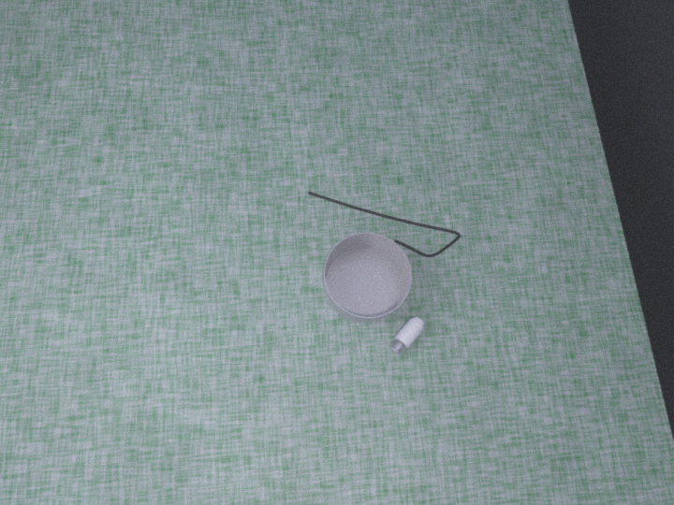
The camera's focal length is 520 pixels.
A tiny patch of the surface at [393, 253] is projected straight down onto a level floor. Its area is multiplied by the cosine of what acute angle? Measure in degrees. 87 deg
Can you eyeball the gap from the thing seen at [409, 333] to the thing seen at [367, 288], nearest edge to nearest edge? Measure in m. 0.021 meters
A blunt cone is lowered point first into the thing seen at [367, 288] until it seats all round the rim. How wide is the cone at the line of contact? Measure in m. 0.098 meters
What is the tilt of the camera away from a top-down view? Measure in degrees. 17 deg
